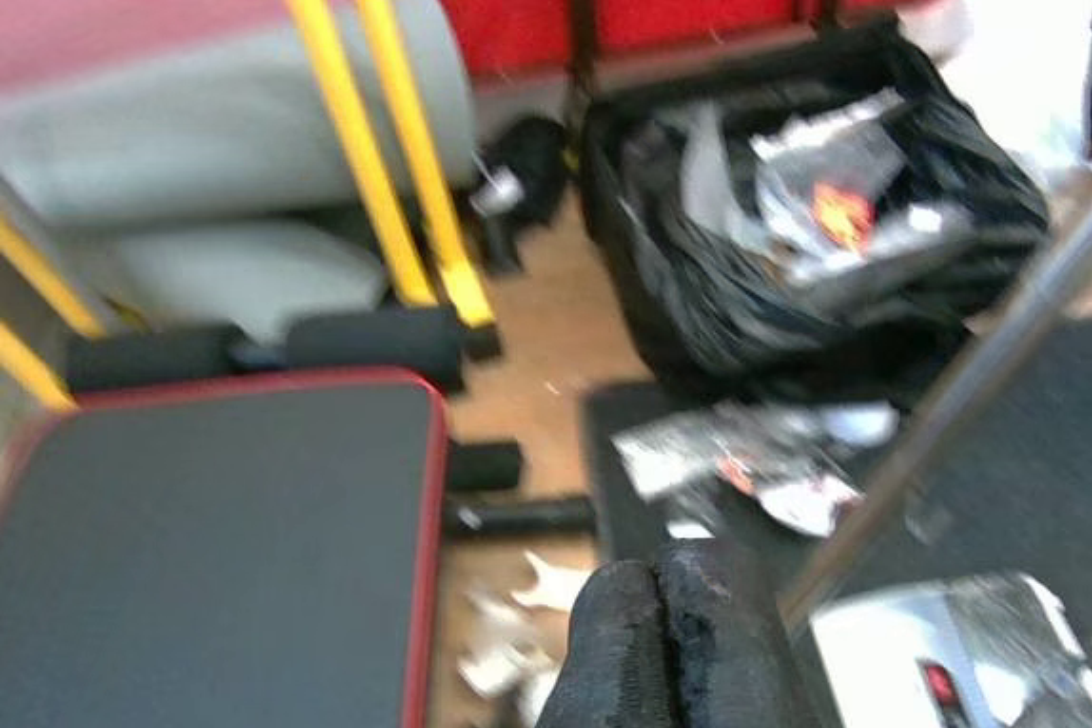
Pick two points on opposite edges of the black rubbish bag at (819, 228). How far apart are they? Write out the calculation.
Real span ≈ 45.2 cm
Endpoints: (771, 56), (864, 385)
Span in pixels = sqrt((864 - 771)^2 + (385 - 56)^2) = 342 px
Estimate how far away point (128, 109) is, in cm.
90.9
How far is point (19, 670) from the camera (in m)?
0.42
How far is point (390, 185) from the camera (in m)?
1.09
